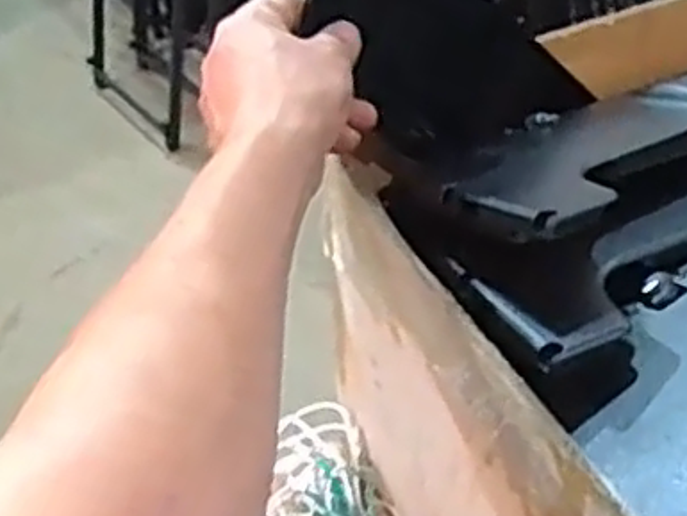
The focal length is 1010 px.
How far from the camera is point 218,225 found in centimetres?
43.8

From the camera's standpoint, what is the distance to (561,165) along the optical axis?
0.593 metres

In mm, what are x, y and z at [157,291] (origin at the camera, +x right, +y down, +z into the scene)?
(-68, 13, 400)

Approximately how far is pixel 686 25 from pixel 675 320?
0.325 metres

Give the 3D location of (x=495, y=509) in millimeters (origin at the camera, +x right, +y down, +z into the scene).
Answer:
(82, 137, 544)

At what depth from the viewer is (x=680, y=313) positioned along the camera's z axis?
1.740ft

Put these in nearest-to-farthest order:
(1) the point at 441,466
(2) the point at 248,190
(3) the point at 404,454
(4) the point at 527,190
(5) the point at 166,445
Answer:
(5) the point at 166,445, (2) the point at 248,190, (4) the point at 527,190, (1) the point at 441,466, (3) the point at 404,454

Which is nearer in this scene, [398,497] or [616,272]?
[616,272]

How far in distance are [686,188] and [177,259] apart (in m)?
0.338

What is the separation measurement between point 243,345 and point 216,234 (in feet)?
0.209

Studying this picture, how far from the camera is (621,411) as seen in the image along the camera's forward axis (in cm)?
48.5

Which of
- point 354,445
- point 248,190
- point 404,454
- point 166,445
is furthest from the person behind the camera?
point 354,445

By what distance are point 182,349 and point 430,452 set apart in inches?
11.71

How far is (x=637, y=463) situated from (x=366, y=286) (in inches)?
8.81

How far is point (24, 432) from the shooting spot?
0.339 metres

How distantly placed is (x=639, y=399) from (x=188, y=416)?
0.800 ft

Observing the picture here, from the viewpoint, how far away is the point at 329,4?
0.608m

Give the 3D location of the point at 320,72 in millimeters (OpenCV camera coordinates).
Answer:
(-11, -95, 529)

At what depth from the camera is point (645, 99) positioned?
0.686m

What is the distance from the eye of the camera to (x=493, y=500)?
543 mm

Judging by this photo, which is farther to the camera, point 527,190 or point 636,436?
point 527,190

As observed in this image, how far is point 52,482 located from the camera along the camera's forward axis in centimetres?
31.8
